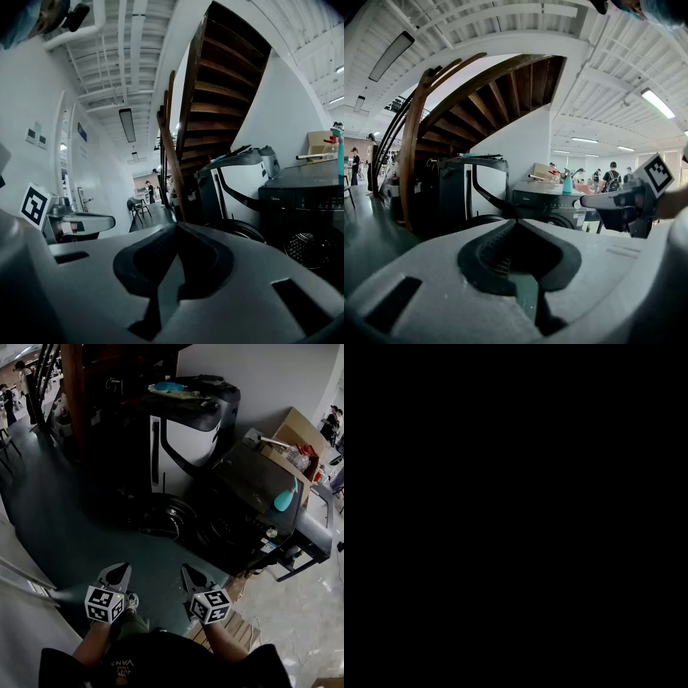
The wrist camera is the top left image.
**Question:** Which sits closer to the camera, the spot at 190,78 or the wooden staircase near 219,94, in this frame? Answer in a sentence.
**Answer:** Pretty sure it's the spot at 190,78.

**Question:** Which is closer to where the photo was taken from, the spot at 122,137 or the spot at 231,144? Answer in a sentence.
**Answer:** The spot at 231,144 sits closer.

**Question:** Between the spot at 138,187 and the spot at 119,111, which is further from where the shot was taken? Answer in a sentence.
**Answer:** The spot at 138,187 lies farther out.

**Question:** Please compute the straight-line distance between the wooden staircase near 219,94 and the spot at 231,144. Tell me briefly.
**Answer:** Close to 1.14 m.

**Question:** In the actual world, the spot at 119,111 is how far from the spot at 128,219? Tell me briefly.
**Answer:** Estimated: 2.45 m.

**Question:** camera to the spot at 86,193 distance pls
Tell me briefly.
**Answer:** 1.02 m.

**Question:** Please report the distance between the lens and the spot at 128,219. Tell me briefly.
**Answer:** 2.41 m or so.

